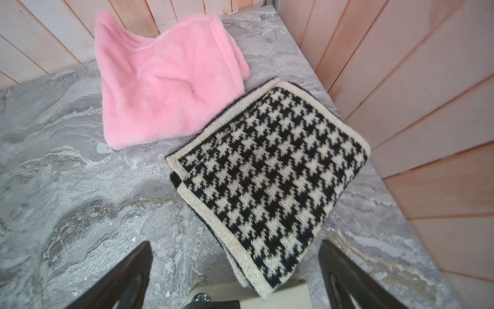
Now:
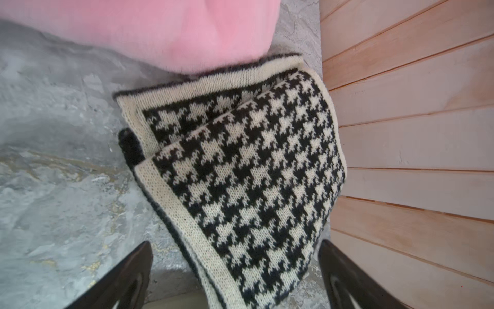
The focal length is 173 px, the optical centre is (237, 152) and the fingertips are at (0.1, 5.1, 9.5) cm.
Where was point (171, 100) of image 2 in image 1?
[191, 148]
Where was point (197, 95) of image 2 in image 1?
[203, 139]
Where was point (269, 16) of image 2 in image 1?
[231, 74]
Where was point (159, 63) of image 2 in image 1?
[182, 133]
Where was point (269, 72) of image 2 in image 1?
[247, 103]
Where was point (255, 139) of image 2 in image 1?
[237, 147]
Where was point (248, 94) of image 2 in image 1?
[234, 123]
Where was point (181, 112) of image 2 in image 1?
[197, 152]
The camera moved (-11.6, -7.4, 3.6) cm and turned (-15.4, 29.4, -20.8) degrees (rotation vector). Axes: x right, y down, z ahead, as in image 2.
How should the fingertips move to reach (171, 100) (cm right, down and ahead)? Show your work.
Same point in image 1: (191, 148)
Lens distortion: small
With the camera's turn undone = (191, 148) rotated by (15.4, -29.4, 20.8) degrees = (80, 45)
Disparity in x = 80 − 171 = -91 px
Pixels from centre = 80 − 237 = -157 px
Depth = (focal length × move right − pixels from centre × move ahead) ÷ disparity = (173 × (-11.6) − (-157) × 3.6) ÷ (-91) = (-2006.8 − (-565.2)) ÷ (-91) = -1441.6 ÷ (-91) = 15.8 cm
Right of the camera ≈ -6.0 cm
Down from the camera ≈ -4.5 cm
Offset = (right, down, depth) − fingertips = (-6.0, -4.5, 15.8) − (0.1, 5.1, 9.5) = (-6.1, -9.6, 6.3) cm
Would closing now pinch that exact spot? no
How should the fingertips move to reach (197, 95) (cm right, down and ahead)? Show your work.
Same point in image 1: (203, 139)
Lens distortion: small
With the camera's turn undone = (203, 139) rotated by (15.4, -29.4, 20.8) degrees = (104, 42)
Disparity in x = 104 − 197 = -93 px
Pixels from centre = 104 − 237 = -133 px
Depth = (focal length × move right − pixels from centre × move ahead) ÷ disparity = (173 × (-11.6) − (-133) × 3.6) ÷ (-93) = (-2006.8 − (-478.8)) ÷ (-93) = -1528 ÷ (-93) = 16.4 cm
Right of the camera ≈ -3.8 cm
Down from the camera ≈ -5.0 cm
Offset = (right, down, depth) − fingertips = (-3.8, -5.0, 16.4) − (0.1, 5.1, 9.5) = (-3.9, -10.1, 6.9) cm
Would closing now pinch that exact spot? no
